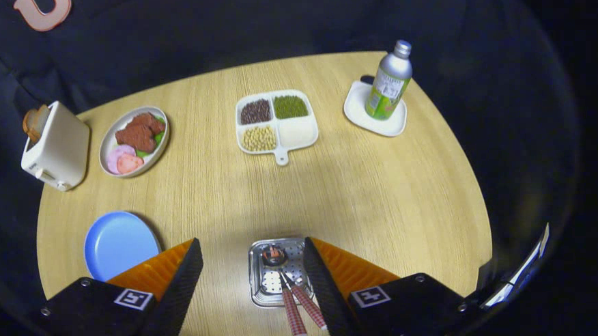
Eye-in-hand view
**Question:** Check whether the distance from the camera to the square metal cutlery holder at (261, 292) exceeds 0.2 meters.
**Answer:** Yes.

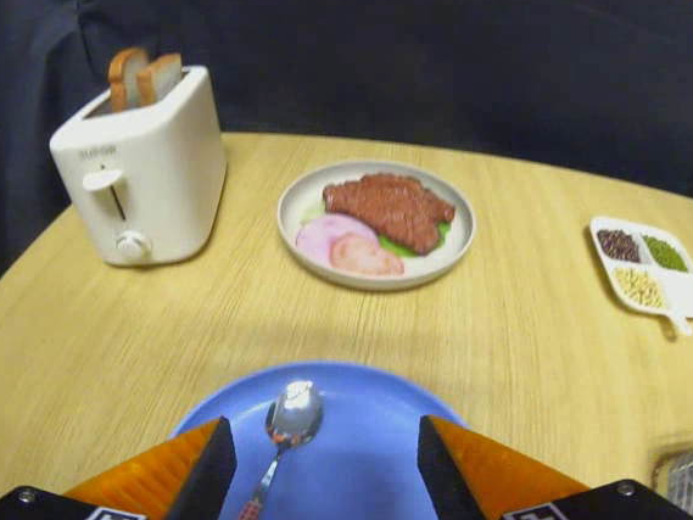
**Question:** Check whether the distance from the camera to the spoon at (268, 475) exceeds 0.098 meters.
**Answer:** Yes.

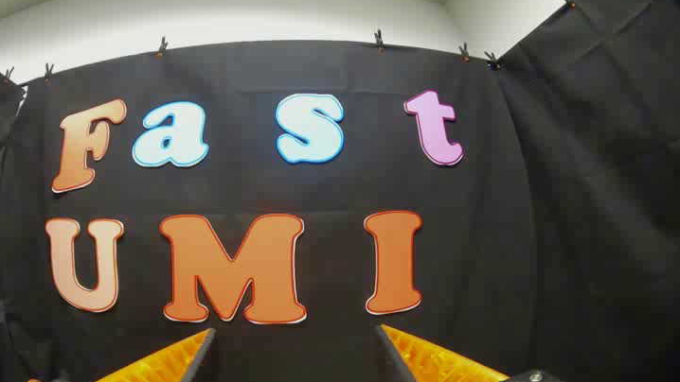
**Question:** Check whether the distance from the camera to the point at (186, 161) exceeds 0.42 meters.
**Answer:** Yes.

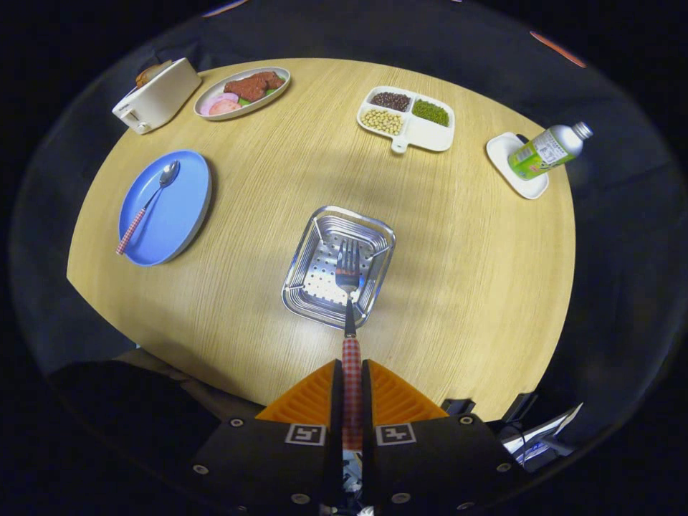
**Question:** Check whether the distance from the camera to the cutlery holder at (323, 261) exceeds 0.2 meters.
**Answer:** Yes.

